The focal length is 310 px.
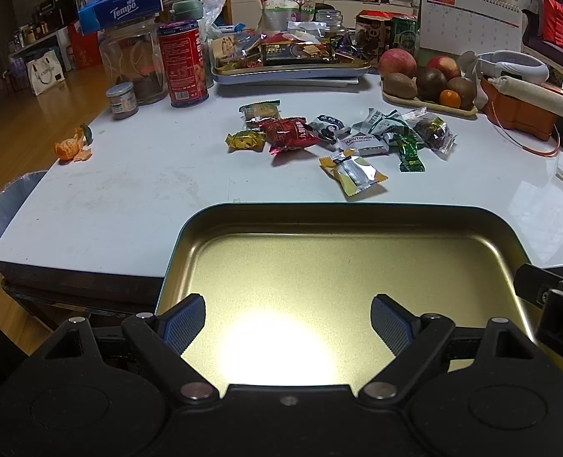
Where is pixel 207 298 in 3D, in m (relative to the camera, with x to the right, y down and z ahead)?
(-0.061, 0.057, 0.246)

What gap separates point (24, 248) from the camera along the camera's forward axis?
0.30m

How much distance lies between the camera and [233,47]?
54.8 cm

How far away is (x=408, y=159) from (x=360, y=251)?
163mm

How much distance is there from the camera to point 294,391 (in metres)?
0.06

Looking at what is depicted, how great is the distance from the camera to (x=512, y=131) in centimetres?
44.5

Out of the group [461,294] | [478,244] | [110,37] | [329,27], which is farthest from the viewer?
[329,27]

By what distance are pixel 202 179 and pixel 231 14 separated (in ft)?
6.87

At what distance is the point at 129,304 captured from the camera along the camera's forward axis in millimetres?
290

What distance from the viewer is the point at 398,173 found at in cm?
35.7

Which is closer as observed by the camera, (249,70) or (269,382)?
(269,382)

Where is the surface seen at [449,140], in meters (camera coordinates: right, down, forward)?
(0.240, -0.125, 0.387)

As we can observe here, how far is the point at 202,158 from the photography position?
0.40m

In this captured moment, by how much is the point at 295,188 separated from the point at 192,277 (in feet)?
0.50

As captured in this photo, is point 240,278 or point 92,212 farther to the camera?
point 92,212

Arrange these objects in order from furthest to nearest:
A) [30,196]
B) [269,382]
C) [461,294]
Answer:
1. [30,196]
2. [461,294]
3. [269,382]

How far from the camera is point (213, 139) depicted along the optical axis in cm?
43.0

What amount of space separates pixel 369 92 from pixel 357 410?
0.58 m

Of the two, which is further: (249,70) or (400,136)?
(249,70)

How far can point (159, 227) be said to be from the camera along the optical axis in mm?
314

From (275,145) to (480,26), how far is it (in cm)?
56.9

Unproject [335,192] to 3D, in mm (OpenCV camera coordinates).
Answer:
(59, -39, 337)

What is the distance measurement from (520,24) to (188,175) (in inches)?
30.25
